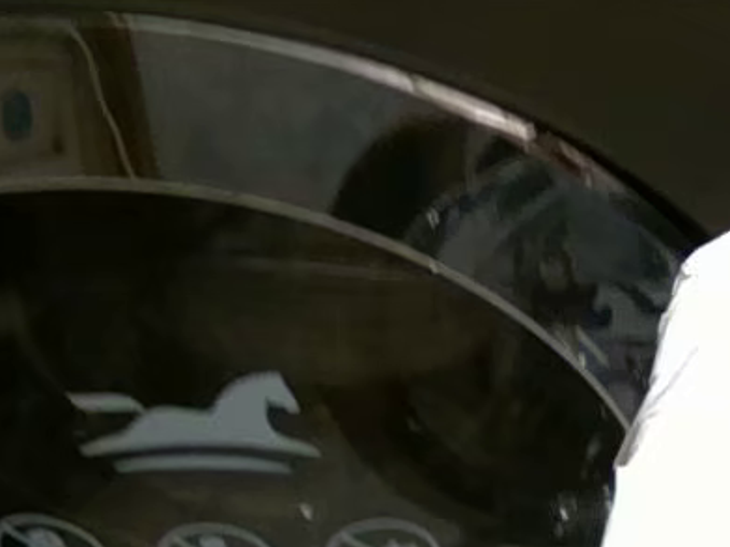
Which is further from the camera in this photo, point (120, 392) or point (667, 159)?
point (120, 392)

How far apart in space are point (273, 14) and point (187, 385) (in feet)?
0.616

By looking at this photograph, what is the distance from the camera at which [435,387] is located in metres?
0.478

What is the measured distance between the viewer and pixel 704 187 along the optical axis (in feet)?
1.302

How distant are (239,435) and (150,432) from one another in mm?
35

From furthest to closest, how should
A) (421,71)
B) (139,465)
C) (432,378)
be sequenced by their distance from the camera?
(139,465), (432,378), (421,71)

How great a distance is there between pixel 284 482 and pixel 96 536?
9.3 centimetres

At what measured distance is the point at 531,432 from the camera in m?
0.488

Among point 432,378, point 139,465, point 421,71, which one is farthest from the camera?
point 139,465

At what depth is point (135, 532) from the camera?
562mm

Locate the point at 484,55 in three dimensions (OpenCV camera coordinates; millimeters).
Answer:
(36, -64, 362)

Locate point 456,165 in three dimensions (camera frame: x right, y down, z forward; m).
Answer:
(0.030, -0.034, 0.390)

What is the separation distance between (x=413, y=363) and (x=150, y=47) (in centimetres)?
16.0

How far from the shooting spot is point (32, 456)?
1.753 feet

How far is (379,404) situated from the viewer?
19.32 inches

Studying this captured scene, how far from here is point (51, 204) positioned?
16.97 inches

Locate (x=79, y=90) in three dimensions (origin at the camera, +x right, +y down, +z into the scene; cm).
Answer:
(-7.9, -5.3, 38.8)

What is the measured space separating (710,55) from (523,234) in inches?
3.48

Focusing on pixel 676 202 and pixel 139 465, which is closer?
pixel 676 202

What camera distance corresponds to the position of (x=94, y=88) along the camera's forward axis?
38.6 cm

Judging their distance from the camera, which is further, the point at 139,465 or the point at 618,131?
the point at 139,465

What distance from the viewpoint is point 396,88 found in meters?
0.373

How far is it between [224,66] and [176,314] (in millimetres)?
126
